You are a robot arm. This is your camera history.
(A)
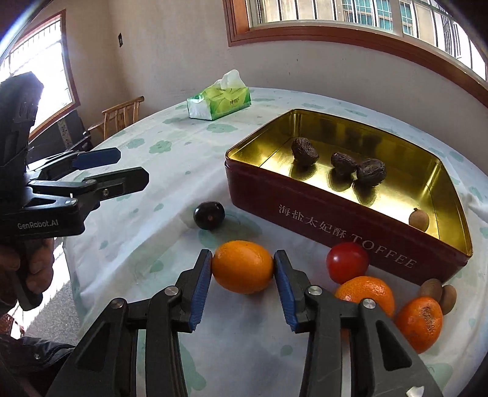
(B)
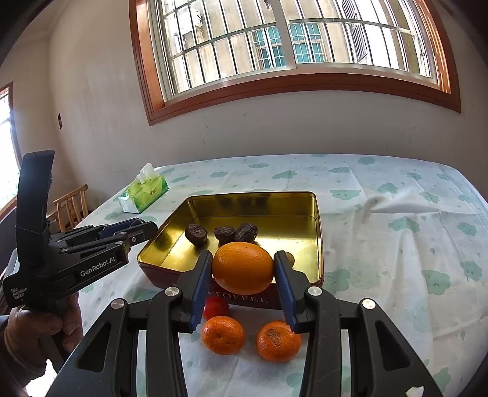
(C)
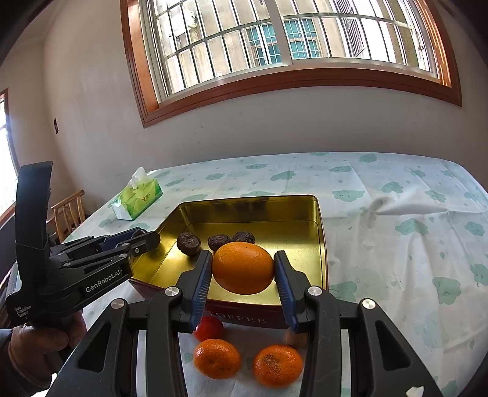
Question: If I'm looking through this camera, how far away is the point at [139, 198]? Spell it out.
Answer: Forty-four centimetres.

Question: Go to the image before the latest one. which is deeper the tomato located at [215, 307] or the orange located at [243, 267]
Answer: The tomato.

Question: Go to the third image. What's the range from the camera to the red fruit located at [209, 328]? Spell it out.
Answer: Fifteen centimetres.

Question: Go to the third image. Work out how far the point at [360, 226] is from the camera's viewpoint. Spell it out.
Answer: Twenty-four centimetres.

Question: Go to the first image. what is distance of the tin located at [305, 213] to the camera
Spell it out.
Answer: Thirteen centimetres.

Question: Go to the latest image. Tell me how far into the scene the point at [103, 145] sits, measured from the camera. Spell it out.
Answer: One hundred seven centimetres.

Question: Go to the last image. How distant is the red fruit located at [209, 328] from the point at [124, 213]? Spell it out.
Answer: Forty-one centimetres.

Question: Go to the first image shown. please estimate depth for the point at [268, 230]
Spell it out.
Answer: Sixteen centimetres.

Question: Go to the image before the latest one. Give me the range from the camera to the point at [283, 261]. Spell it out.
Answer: Ten centimetres.

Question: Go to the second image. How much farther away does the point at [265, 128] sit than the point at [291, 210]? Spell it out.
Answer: Thirty-eight centimetres.

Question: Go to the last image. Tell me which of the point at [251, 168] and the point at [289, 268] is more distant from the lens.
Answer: The point at [251, 168].

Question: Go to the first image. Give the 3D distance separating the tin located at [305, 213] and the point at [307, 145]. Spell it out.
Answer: Eleven centimetres.

